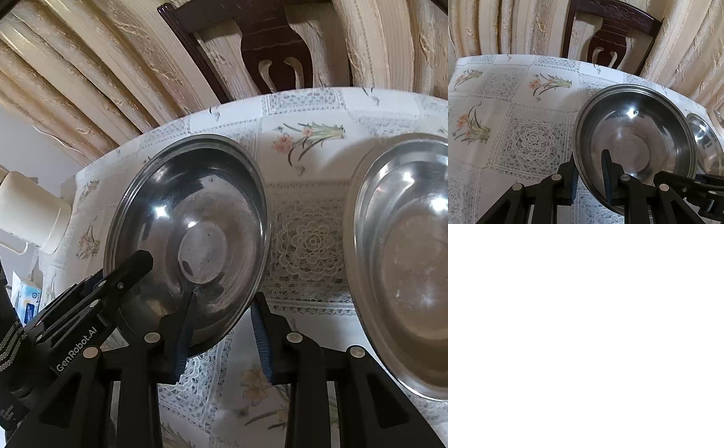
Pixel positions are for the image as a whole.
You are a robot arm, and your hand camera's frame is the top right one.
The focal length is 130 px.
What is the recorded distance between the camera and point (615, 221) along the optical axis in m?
0.10

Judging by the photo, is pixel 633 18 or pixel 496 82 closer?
pixel 496 82

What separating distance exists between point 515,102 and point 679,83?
86.2 centimetres

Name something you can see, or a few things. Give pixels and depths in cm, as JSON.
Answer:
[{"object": "smaller steel bowl", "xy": [633, 142], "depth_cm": 16.1}, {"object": "floral worktop", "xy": [505, 124], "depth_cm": 15.0}, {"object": "dark wooden chair", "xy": [610, 29], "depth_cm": 44.1}]

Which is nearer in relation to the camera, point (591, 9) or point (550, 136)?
point (550, 136)

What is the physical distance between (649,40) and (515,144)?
2.035 feet

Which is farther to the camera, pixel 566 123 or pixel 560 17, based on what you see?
pixel 560 17

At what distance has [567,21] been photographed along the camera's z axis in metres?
0.43

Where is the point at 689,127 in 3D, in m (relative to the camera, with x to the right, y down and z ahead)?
(0.133, 0.018, 0.126)

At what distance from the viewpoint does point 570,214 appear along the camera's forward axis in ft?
0.33

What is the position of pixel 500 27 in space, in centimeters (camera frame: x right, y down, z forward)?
(-36.6, -36.9, 36.9)

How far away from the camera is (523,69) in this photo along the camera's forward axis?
0.23 m

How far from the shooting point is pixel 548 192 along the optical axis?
6.2 centimetres

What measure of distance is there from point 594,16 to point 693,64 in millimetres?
618

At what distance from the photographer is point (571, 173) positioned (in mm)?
83

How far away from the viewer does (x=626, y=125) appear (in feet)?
0.55

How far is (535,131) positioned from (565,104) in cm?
6.4

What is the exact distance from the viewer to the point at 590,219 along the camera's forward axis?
100mm
